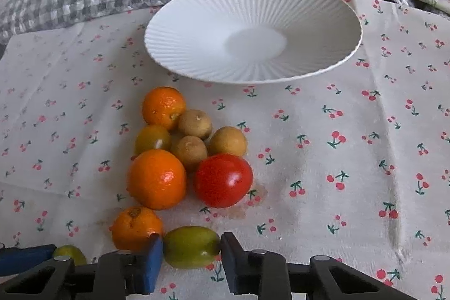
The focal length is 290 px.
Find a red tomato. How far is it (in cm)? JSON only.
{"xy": [222, 181], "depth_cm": 17.6}
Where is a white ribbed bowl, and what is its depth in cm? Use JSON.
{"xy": [252, 29], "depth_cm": 29.0}
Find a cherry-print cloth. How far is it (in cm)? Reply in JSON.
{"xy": [374, 160], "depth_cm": 18.3}
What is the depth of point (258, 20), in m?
0.290
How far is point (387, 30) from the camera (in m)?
0.250
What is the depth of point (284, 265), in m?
0.085
